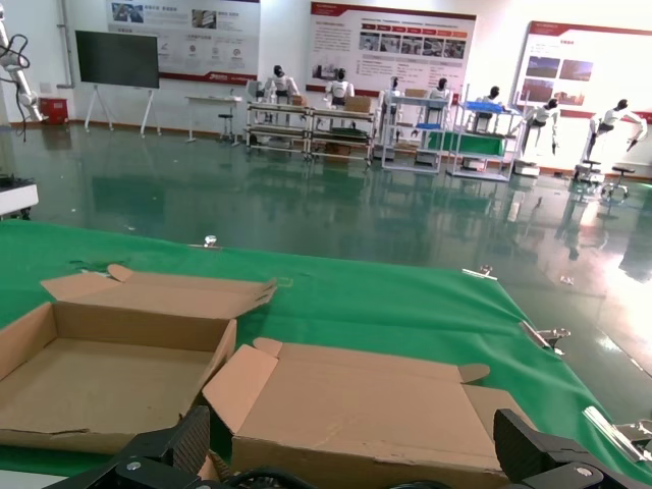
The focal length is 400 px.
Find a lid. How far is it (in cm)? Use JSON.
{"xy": [153, 292], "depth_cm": 63.0}
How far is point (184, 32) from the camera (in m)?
5.694
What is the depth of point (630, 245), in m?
3.694
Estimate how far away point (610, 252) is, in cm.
348.3
